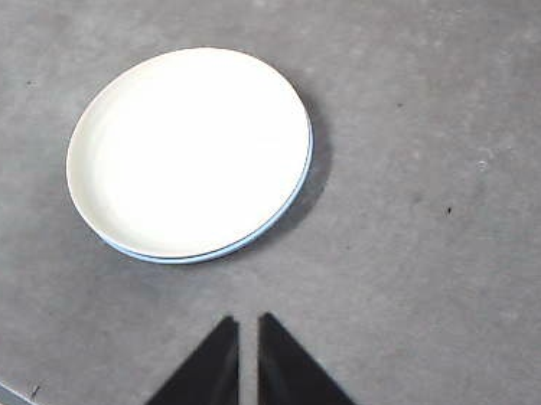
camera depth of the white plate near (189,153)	21.6 inches
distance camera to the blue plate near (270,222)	19.2 inches
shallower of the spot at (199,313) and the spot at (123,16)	The spot at (199,313)
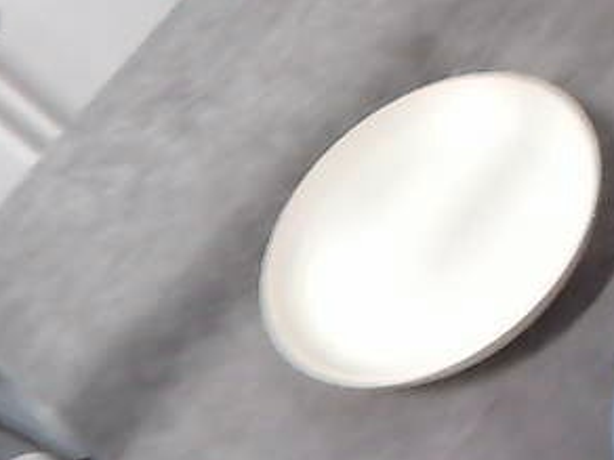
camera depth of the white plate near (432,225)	20.5 inches
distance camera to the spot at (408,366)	18.2 inches
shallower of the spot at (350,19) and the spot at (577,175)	The spot at (577,175)
